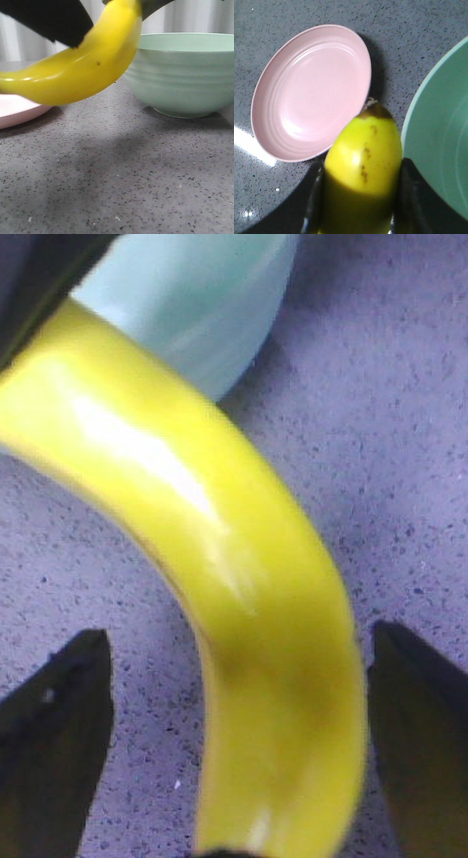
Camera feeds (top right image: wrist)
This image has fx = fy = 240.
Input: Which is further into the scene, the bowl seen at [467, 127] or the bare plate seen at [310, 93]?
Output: The bare plate is the more distant one.
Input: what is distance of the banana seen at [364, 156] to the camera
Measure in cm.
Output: About 9.4 cm.
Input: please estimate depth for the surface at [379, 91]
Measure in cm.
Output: It's roughly 29.4 cm from the lens.
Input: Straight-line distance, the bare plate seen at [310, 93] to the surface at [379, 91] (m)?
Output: Somewhere around 0.107 m.
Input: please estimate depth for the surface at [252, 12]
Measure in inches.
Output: About 20.1 in from the camera.
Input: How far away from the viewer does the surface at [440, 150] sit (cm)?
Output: Around 19.0 cm.
